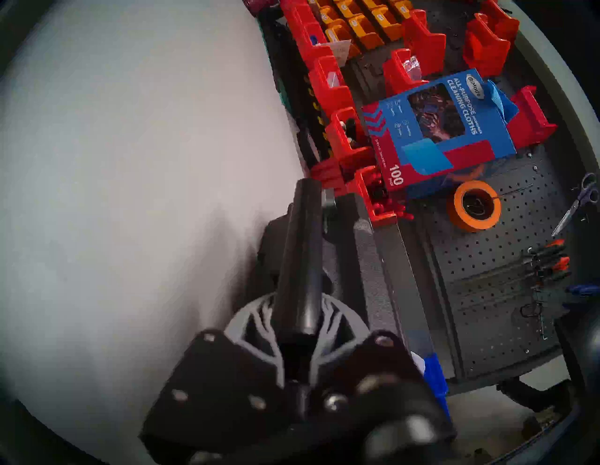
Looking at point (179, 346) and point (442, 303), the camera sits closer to point (179, 346).
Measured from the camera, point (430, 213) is 53.5 centimeters away.
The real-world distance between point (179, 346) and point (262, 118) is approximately 35.4 centimeters.
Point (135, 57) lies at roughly 14.4 centimeters from the camera.
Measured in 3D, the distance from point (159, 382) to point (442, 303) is 59.6 centimeters.
